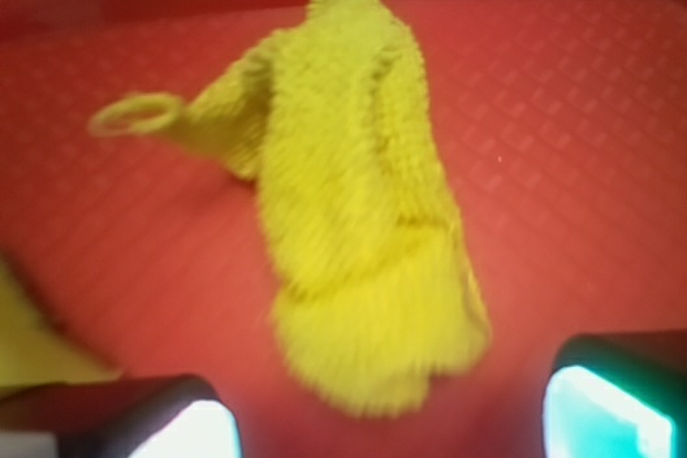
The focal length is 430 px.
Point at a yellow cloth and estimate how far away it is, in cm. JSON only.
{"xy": [358, 211], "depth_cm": 7.4}
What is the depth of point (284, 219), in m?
0.07
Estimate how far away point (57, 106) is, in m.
0.12
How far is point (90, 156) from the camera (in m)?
0.12
